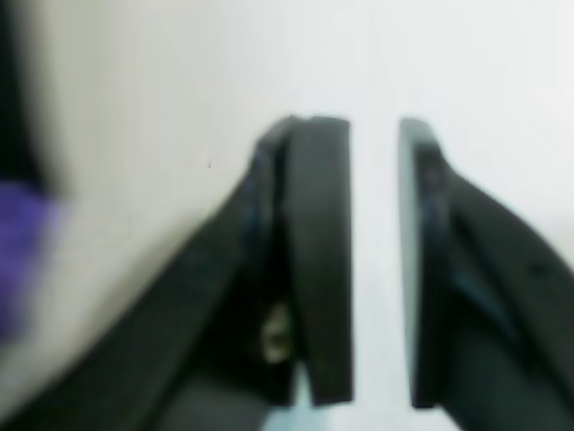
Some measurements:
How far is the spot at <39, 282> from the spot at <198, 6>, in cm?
6.8 cm.
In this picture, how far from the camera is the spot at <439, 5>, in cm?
14.6 cm.
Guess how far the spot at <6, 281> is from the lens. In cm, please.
15.1 cm.
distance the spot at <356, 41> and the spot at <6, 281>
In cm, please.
9.0 cm.
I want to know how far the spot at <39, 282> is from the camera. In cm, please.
15.2 cm.
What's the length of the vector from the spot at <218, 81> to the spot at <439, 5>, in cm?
5.1 cm.
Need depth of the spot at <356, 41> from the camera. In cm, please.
14.7 cm.
